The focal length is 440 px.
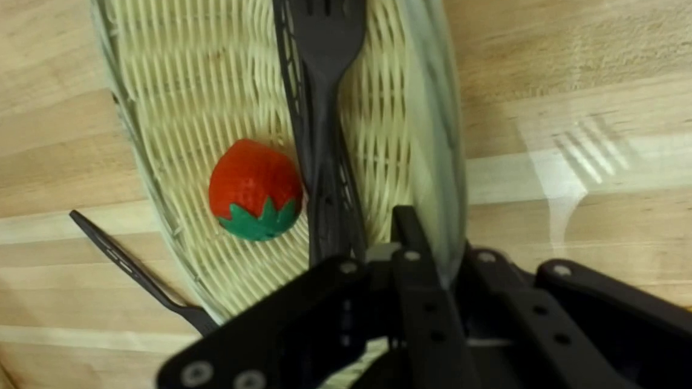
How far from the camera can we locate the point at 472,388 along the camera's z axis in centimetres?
7.2

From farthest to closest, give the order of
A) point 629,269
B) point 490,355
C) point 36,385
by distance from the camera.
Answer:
point 36,385 > point 629,269 > point 490,355

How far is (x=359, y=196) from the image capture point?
0.20m

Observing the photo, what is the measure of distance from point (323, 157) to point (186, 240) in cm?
8.3

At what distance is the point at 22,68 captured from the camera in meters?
0.28

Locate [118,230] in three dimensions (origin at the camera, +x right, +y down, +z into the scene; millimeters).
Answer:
(-172, 27, 336)

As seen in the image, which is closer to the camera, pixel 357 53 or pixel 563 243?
pixel 357 53

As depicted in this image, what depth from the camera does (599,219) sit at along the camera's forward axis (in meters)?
0.21

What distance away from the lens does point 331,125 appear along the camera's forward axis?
0.19 metres

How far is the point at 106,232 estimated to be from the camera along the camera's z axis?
0.34m

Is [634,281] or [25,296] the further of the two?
[25,296]

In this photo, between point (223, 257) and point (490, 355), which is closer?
point (490, 355)

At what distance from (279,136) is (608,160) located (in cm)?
15.0

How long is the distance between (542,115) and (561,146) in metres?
0.02

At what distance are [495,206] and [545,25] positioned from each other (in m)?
0.09

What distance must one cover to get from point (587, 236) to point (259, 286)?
168mm

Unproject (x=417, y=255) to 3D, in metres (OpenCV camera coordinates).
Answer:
(0.020, 0.018, 0.127)

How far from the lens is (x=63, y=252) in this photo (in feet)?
1.23

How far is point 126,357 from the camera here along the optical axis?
438mm

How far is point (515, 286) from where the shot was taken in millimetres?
110

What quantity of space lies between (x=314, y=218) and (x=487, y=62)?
4.06 inches

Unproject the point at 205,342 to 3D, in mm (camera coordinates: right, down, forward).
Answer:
(-28, 30, 90)

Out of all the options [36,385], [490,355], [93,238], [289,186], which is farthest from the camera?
[36,385]
